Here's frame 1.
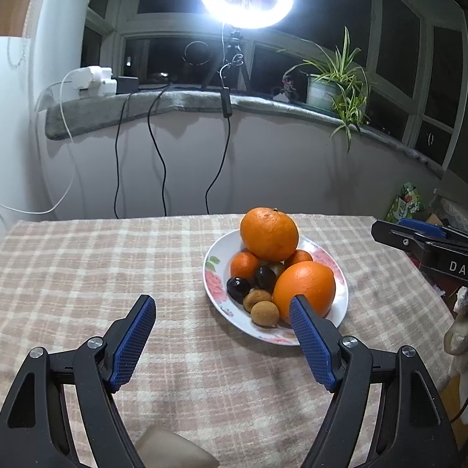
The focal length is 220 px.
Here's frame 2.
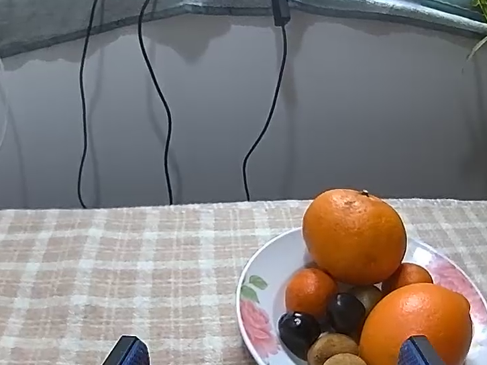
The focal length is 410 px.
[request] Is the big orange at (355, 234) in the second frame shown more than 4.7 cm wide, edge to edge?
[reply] yes
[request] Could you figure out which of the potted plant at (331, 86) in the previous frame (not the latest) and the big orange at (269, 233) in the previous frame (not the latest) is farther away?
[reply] the potted plant
